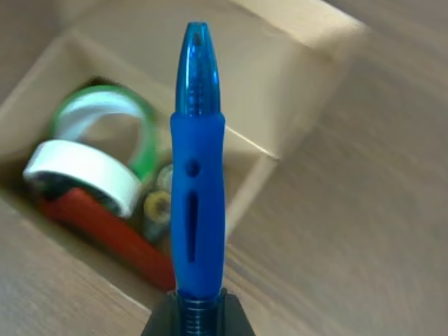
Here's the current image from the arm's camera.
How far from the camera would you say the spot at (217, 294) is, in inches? The depth is 3.5 in.
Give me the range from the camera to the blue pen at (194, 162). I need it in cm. Its depth is about 8.5 cm.
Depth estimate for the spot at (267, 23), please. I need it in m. Somewhere near 0.352 m.
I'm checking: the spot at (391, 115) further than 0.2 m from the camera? yes
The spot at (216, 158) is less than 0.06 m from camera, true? no
